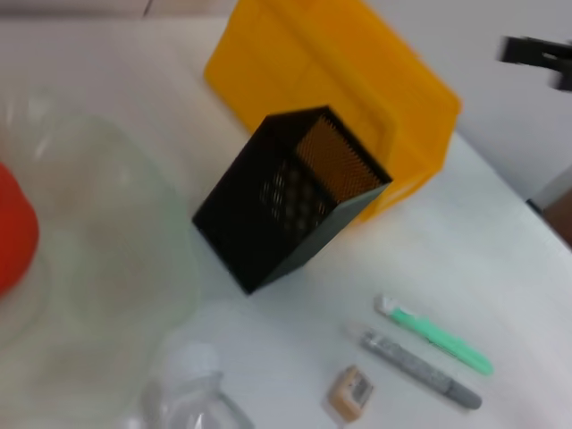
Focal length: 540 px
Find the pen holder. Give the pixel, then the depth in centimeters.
(294, 209), 33.4 cm
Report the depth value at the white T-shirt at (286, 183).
Not in frame
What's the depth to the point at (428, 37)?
79.4 cm
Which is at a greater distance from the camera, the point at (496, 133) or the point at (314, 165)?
The point at (496, 133)
